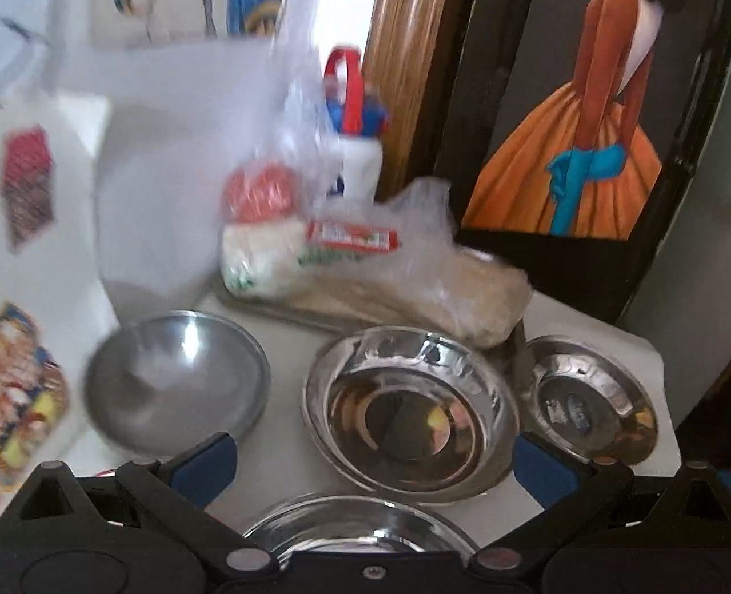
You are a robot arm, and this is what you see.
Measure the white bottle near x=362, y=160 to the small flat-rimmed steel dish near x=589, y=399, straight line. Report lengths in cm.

34.1 centimetres

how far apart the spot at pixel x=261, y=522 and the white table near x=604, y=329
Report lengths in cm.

46.3 centimetres

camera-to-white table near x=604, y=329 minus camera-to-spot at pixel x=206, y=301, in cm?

9.0 centimetres

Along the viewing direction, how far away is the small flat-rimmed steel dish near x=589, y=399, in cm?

37.8 centimetres

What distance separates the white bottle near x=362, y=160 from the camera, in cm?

43.9 centimetres

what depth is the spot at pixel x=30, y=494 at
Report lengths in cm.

6.3 centimetres

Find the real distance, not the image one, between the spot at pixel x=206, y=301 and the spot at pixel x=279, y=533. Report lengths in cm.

25.0 centimetres

